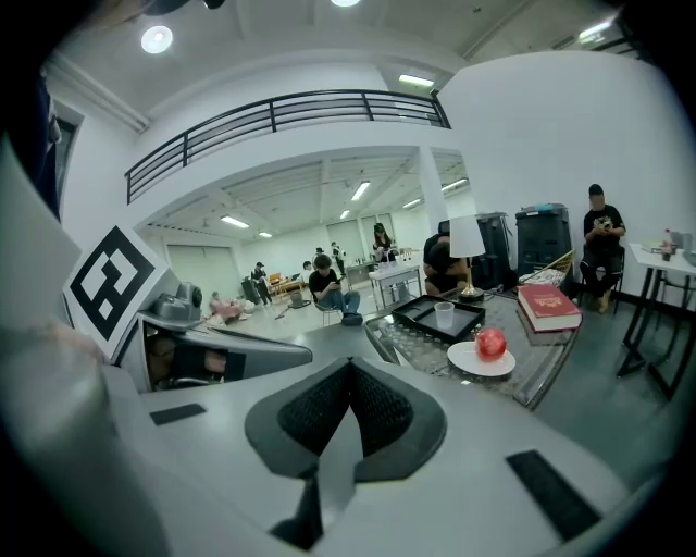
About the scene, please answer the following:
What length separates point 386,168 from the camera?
3.28 metres

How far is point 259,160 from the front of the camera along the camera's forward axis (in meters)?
1.76

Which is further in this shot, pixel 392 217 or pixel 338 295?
pixel 392 217

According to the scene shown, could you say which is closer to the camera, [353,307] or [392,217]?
[353,307]

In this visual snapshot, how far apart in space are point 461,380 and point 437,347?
0.480 feet

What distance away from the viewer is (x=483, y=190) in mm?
2100

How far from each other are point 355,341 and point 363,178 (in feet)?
11.74

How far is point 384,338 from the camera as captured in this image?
57.9 centimetres

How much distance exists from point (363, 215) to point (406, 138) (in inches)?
121.43

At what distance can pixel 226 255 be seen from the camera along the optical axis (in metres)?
5.07

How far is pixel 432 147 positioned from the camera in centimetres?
213.7

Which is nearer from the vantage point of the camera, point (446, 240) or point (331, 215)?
point (446, 240)

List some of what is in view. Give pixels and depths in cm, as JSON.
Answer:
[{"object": "tray", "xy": [419, 313], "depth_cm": 64.1}, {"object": "cup", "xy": [443, 316], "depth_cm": 50.1}]

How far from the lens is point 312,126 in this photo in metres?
1.78

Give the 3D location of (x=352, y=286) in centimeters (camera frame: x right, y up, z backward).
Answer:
(9.5, -25.0, -447.9)

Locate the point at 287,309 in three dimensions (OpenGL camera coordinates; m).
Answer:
(-1.688, -0.875, -4.303)

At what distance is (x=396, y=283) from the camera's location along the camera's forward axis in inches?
94.53

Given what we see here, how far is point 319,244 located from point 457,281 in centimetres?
454.4
